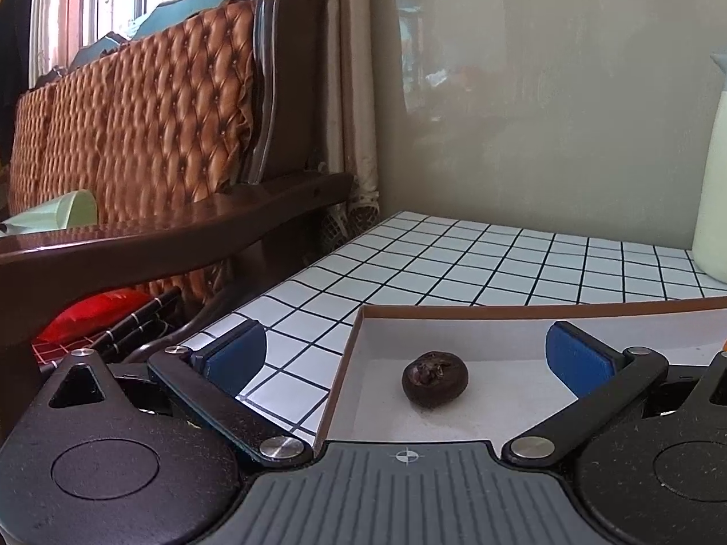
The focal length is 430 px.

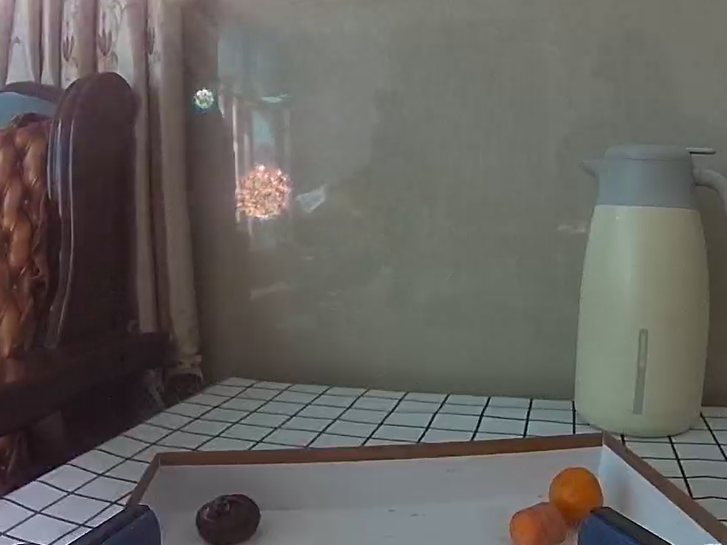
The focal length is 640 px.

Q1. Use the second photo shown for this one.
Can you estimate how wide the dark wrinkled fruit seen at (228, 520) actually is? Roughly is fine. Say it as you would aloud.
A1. forty-two millimetres

